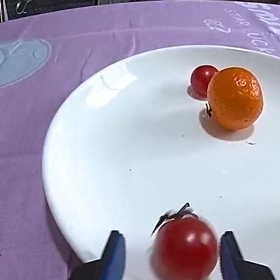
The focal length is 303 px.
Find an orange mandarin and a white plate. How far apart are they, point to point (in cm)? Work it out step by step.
Orange mandarin: pixel (234, 97), depth ≈ 21.1 cm
White plate: pixel (122, 142), depth ≈ 22.0 cm
Gap across the image ≈ 8.7 cm
Depth gap = 22.0 − 21.1 = 0.9 cm
Distance = √(gap across the image² + depth gap²) = √(8.7² + 0.9²) = 8.7 cm
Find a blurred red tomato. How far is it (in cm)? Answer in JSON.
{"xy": [186, 251], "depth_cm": 13.6}
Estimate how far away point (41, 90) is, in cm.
28.7
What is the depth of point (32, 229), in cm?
17.5
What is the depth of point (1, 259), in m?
0.158
